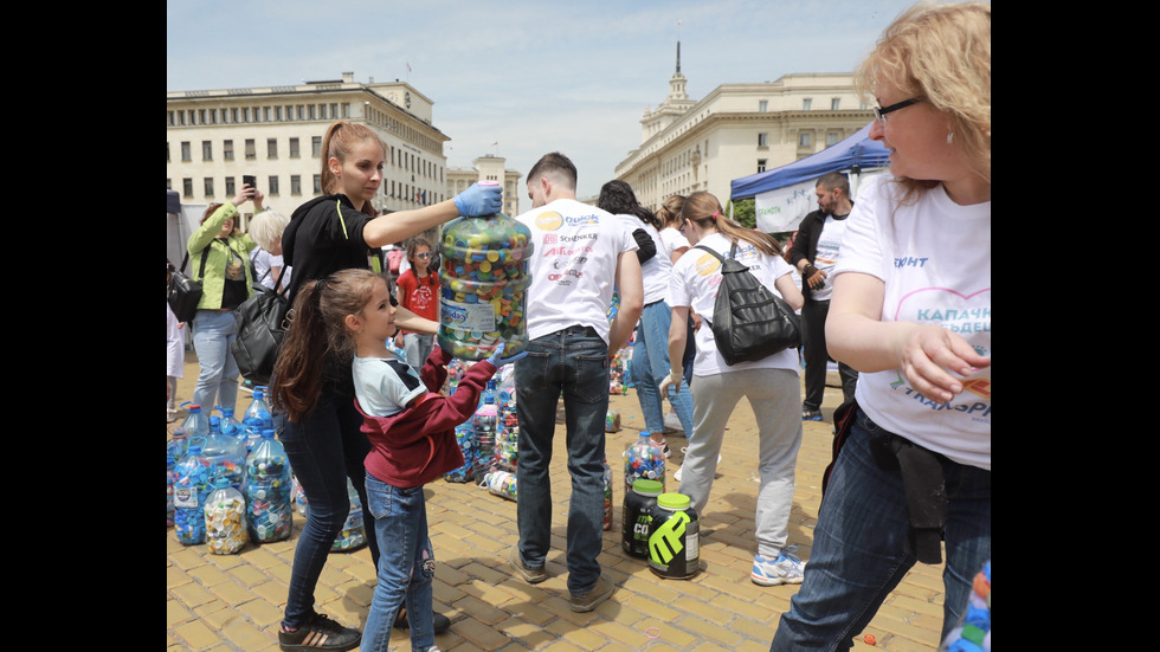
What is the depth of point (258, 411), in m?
4.98
